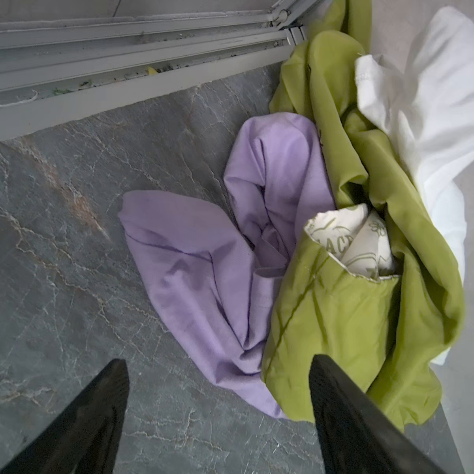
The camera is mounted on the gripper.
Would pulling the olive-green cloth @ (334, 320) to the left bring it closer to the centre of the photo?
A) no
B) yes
B
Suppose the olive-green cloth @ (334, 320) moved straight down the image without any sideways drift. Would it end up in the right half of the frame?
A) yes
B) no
A
